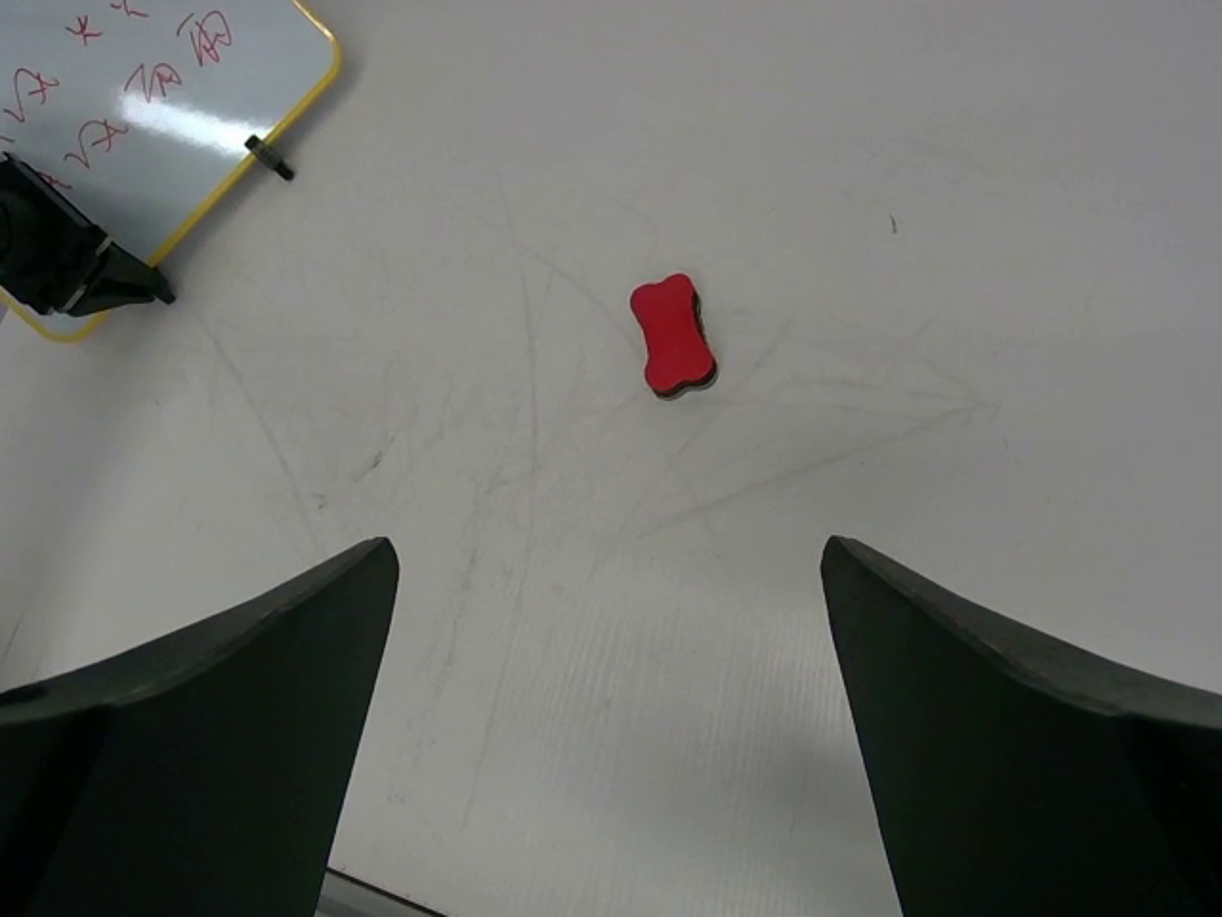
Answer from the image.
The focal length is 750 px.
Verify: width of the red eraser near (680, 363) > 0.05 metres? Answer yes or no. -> No.
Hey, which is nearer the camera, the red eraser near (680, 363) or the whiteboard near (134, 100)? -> The red eraser.
